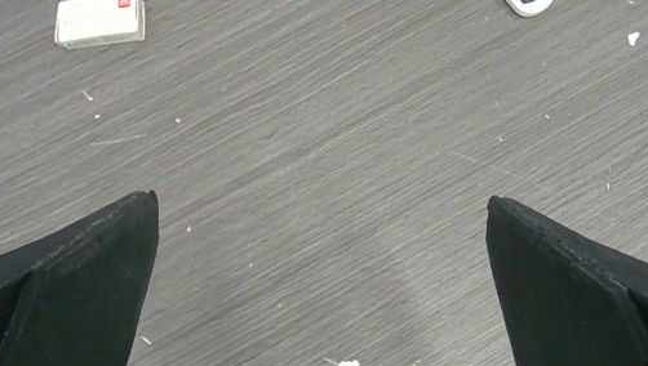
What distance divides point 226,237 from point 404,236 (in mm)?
110

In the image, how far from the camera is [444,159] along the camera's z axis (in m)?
0.352

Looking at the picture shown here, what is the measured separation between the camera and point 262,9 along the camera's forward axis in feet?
1.248

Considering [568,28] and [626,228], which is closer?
[626,228]

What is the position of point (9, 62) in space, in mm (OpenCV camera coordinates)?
(-220, -84, 385)

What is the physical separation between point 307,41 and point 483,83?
4.73 inches

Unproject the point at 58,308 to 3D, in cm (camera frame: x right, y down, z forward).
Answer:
(-4.5, 2.1, 9.6)

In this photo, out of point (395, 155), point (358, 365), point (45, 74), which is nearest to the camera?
point (358, 365)

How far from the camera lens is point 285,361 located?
33.4 centimetres

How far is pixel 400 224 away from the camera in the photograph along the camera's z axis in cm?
34.5

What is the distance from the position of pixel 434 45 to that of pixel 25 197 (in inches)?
11.28

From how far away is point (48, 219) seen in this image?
36.0cm

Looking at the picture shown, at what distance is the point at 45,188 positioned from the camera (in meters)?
0.364

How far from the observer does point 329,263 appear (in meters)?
0.343

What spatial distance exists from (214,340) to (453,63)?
0.230 m

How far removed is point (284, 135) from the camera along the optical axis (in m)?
0.361

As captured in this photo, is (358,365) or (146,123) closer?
(358,365)

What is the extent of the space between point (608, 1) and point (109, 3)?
0.340 m

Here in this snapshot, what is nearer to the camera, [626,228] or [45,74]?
[626,228]

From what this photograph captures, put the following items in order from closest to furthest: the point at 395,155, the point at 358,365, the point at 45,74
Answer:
the point at 358,365 < the point at 395,155 < the point at 45,74

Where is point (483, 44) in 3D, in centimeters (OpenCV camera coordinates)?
(10.7, -9.3, 36.5)

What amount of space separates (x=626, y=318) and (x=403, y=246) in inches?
10.38

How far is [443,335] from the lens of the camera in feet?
1.085
